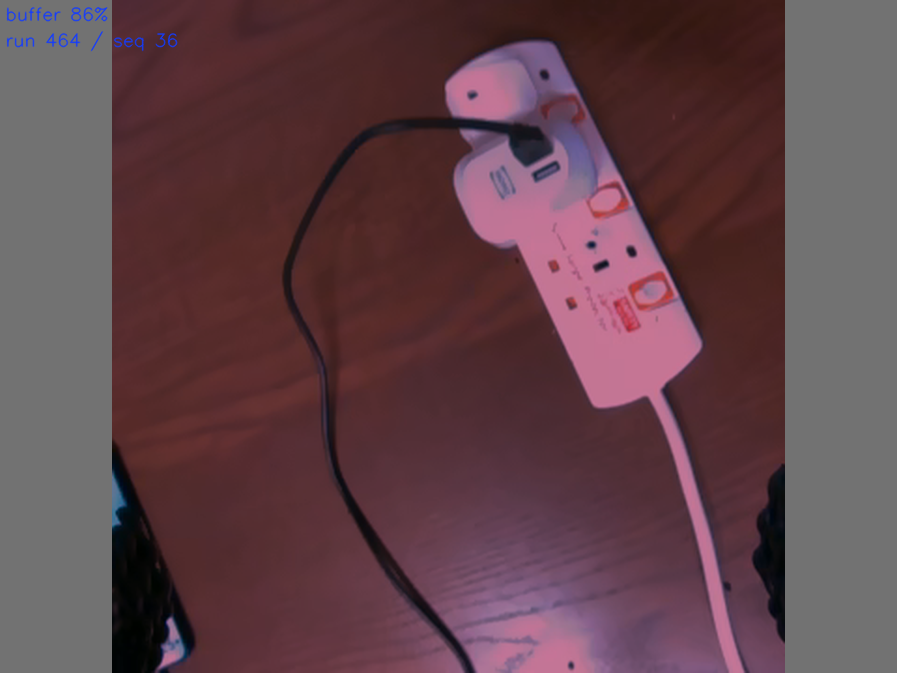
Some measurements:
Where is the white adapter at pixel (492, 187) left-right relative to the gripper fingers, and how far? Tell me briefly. Probably 25 millimetres to the right.
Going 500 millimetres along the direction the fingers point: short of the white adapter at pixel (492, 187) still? No
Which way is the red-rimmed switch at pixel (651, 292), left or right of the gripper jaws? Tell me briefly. right
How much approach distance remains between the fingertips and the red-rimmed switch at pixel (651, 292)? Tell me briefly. Estimated 226 millimetres.
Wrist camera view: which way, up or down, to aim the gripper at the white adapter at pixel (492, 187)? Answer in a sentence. Move up in the image.
